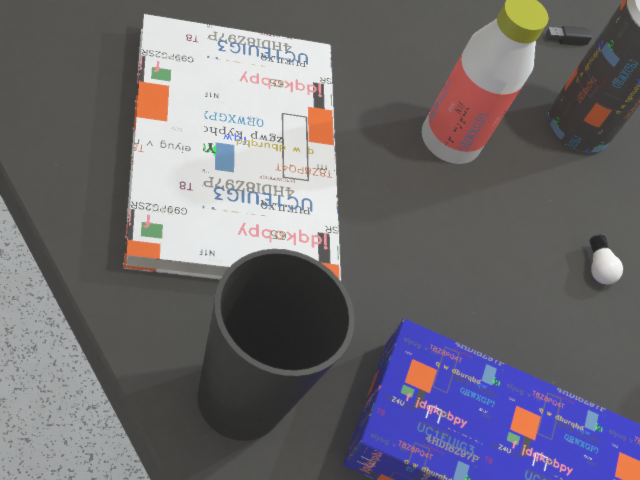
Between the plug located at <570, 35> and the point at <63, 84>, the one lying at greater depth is the plug located at <570, 35>.
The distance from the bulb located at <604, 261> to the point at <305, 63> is 9.9 inches.
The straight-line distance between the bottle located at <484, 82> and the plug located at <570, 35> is 7.6 inches.
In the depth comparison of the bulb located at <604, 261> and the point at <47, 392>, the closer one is the bulb located at <604, 261>.
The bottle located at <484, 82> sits 30.1 inches from the camera.
